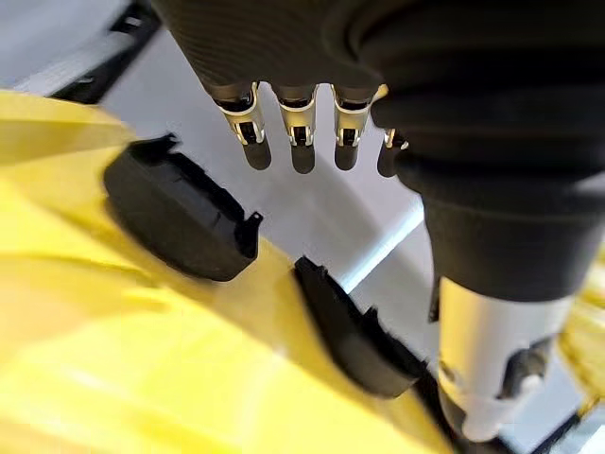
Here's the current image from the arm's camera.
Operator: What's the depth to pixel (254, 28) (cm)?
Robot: 6.8
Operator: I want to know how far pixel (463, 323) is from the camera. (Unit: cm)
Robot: 6.8
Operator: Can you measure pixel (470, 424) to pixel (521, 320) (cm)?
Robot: 3.5
